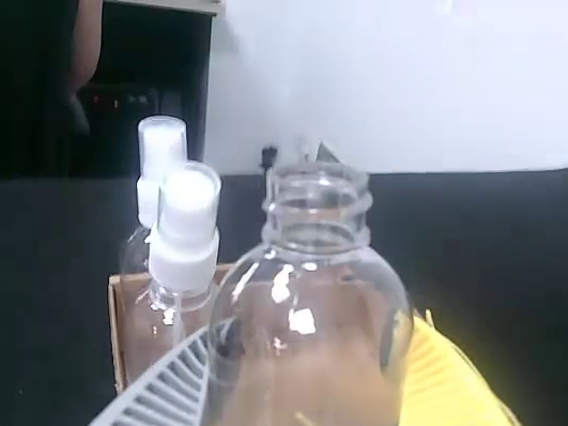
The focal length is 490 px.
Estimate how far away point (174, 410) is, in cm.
9.4
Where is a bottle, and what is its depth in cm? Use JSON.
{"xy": [312, 323], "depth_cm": 9.2}
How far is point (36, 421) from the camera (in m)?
0.254
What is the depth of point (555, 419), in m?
0.307
